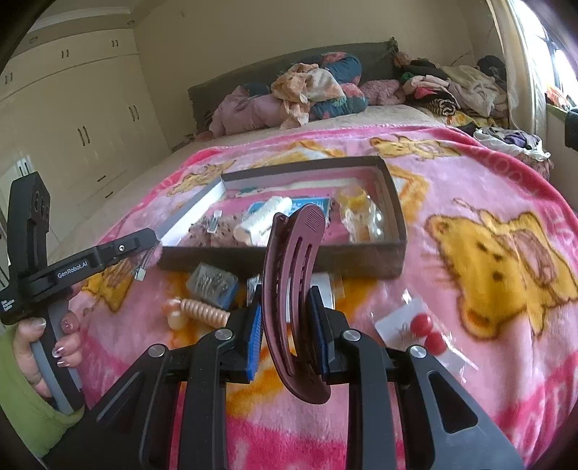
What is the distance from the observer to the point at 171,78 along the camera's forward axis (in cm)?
196.1

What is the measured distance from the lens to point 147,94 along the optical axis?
2.063 meters

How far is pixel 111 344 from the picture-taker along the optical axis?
18.0 centimetres

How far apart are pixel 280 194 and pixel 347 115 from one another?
96.1 cm

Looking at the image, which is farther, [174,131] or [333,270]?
[174,131]

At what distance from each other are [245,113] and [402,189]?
1.291 meters

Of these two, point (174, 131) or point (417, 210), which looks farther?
point (174, 131)

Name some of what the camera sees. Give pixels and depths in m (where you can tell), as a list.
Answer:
- peach spiral hair tie (202, 310)
- pink bear blanket (488, 235)
- maroon curved hair clip (289, 274): 0.110 m

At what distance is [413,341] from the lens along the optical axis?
0.118m

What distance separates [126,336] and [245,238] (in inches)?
7.25

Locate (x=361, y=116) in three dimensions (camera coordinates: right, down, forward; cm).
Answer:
(37.2, -60.4, 95.2)

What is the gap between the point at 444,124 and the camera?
1035mm

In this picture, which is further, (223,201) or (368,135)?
(368,135)

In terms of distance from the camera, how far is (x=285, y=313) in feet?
0.320

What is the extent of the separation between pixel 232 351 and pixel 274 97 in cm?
136.7

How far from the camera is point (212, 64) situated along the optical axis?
181.5 centimetres

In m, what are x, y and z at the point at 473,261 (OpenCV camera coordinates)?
(0.173, 0.022, 0.152)

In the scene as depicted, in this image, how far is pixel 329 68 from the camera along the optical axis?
1.039m
